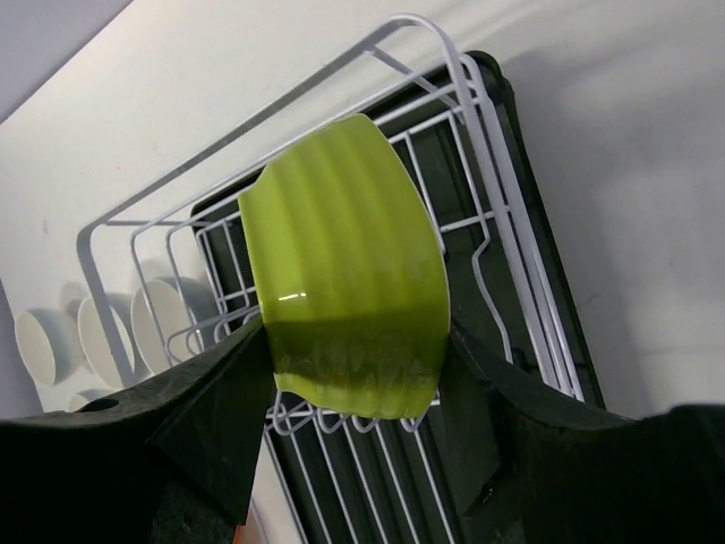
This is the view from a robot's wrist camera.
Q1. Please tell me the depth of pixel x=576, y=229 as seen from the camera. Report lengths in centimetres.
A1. roughly 27.7 cm

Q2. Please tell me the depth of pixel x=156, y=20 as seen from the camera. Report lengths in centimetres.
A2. roughly 44.4 cm

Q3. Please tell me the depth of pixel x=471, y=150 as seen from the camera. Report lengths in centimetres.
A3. roughly 25.3 cm

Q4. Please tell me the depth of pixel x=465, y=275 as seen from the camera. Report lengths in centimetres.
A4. roughly 27.5 cm

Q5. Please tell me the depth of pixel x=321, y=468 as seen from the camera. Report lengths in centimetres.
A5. roughly 36.7 cm

